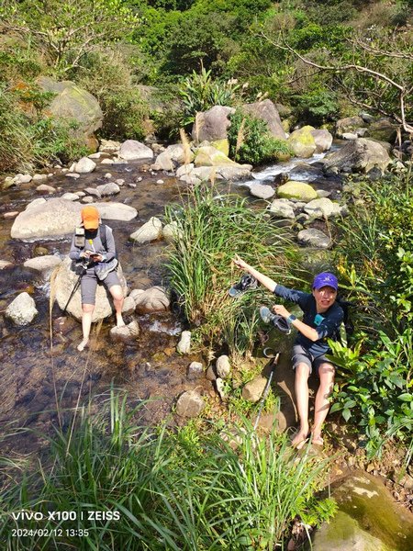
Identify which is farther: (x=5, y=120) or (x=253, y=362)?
(x=5, y=120)

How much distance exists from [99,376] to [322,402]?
2307 millimetres

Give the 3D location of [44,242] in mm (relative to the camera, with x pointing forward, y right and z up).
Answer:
(6734, -2988, 601)

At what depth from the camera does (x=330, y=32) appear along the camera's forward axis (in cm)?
505

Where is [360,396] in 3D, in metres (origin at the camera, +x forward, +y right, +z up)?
(2.29, 0.97, -0.76)

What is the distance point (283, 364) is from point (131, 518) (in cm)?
214

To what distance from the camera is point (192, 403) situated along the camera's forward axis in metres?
3.27

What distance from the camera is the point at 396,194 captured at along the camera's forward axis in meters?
3.83

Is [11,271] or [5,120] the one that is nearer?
[11,271]

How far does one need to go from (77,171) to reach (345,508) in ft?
36.3

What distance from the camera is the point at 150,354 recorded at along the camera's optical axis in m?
4.15

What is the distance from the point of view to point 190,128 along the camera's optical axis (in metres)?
15.5

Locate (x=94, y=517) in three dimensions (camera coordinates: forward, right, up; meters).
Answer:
(1.72, -0.53, -1.14)

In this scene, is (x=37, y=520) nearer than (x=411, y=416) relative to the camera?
Yes

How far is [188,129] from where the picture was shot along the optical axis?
15586 mm

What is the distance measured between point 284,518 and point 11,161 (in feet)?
36.0

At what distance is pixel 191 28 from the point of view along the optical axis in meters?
19.5

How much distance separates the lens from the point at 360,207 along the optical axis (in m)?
4.34

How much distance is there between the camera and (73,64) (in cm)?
1406

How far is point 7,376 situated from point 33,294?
66.4 inches

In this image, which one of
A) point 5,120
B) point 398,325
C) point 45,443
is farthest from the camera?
point 5,120

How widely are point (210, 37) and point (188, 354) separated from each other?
20501 mm

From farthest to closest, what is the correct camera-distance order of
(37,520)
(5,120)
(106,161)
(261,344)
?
(106,161)
(5,120)
(261,344)
(37,520)
